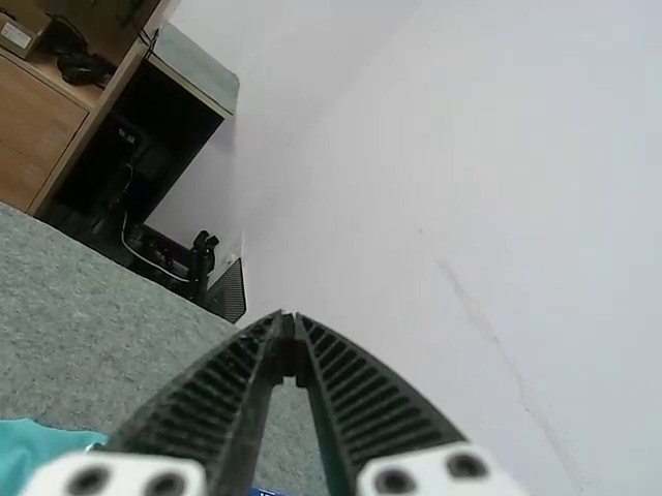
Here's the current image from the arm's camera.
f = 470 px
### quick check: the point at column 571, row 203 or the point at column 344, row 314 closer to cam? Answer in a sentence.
Of the point at column 571, row 203 and the point at column 344, row 314, the lower depth value goes to the point at column 571, row 203.

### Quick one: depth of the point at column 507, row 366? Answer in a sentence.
The camera sees the point at column 507, row 366 at a depth of 0.671 m.

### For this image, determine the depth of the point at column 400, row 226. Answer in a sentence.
From where the picture was taken, the point at column 400, row 226 is about 1.016 m away.

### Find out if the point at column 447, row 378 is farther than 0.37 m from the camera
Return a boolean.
True

